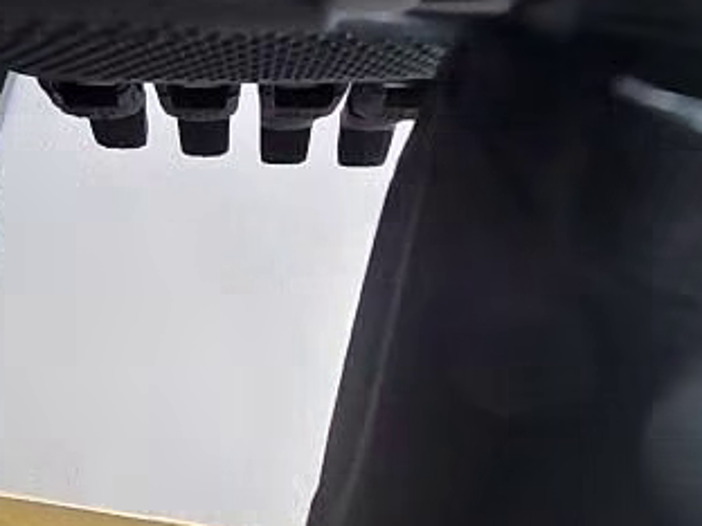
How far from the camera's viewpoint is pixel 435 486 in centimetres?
5.5

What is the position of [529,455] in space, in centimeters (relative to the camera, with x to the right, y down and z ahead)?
(1.2, 1.4, 5.2)

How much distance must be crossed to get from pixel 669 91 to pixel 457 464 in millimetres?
32

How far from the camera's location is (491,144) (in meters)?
0.056

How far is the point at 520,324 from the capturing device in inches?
2.14

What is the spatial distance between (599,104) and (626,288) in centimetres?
1.4

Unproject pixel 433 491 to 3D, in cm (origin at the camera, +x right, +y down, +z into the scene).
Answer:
(0.6, 1.8, 5.5)

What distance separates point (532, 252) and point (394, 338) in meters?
0.014

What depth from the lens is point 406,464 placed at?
5.7 centimetres

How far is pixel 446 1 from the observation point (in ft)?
0.182

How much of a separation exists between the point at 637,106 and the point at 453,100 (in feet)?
0.046

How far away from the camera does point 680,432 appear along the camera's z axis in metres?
0.051

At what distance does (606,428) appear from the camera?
51mm

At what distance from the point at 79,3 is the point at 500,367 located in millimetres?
46

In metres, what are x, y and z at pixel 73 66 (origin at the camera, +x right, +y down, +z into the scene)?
(-0.030, -0.021, 0.069)

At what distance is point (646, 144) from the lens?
5.1 cm

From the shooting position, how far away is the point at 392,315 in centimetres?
6.1
